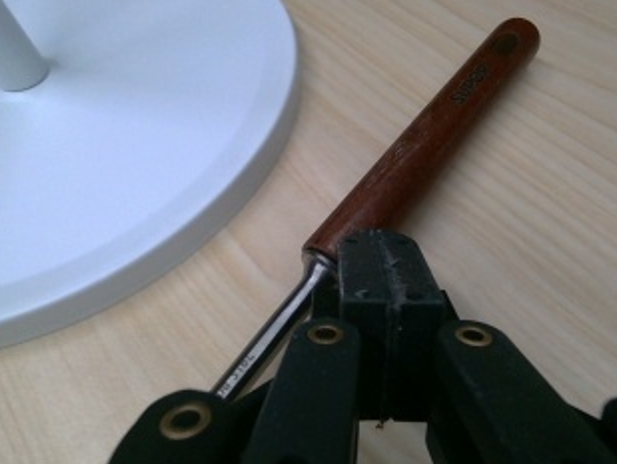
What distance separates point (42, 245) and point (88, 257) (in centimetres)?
1.6

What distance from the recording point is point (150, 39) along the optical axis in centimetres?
17.7

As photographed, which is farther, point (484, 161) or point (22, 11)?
point (22, 11)

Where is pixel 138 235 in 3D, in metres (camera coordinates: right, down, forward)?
(-0.048, 0.001, 0.126)

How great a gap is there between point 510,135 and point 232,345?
0.115m

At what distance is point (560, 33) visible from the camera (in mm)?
173

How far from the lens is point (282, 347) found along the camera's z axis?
9.7 centimetres

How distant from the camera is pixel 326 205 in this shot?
0.457 feet

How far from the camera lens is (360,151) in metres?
0.150

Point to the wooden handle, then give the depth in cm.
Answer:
[428,147], 13.3 cm

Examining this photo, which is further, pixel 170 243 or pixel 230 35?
pixel 230 35

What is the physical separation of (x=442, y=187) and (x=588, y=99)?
69 mm

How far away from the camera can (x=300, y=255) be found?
0.426ft

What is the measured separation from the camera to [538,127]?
0.148 metres

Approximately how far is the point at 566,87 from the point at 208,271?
0.145 meters

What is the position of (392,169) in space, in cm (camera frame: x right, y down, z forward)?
(2.3, -1.7, 11.8)

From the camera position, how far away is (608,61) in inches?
6.38

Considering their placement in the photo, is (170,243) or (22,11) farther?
(22,11)
